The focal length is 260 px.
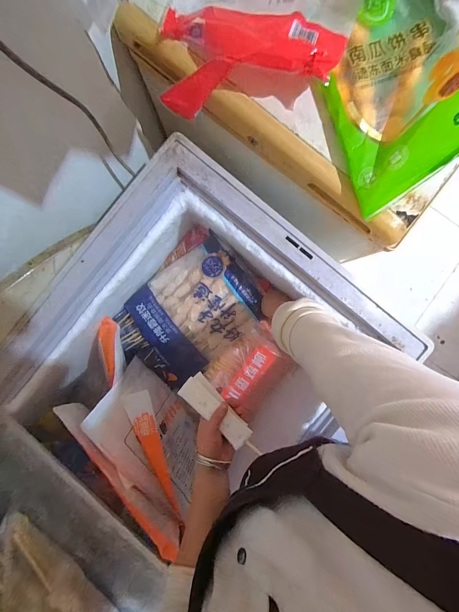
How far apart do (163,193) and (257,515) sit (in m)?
0.483

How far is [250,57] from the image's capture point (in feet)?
1.083

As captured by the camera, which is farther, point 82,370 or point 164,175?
point 82,370

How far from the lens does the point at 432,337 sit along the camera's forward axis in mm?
1214

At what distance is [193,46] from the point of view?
376mm

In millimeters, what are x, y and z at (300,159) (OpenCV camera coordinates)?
(109, -226, 395)

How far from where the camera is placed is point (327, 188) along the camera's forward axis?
39.9 centimetres

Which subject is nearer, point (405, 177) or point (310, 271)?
point (405, 177)

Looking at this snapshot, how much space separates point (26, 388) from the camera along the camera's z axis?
0.499 meters

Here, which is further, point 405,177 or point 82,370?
point 82,370

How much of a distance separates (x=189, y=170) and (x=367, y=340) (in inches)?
15.39

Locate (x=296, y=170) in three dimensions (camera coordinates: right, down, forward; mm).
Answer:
(108, -218, 411)

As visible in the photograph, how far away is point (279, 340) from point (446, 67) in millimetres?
418

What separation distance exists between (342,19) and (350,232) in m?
0.292

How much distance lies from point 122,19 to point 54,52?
0.642ft

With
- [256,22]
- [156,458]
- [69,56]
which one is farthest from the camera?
[156,458]

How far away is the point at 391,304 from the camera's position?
121.0 centimetres

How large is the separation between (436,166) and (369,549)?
0.423 meters

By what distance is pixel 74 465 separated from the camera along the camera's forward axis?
0.584 m

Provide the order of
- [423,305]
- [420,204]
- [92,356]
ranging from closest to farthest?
[420,204] < [92,356] < [423,305]

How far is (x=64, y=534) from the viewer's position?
43.8 centimetres

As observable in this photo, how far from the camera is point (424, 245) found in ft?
4.037

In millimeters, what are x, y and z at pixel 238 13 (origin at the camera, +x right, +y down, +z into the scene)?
(12, -388, 339)
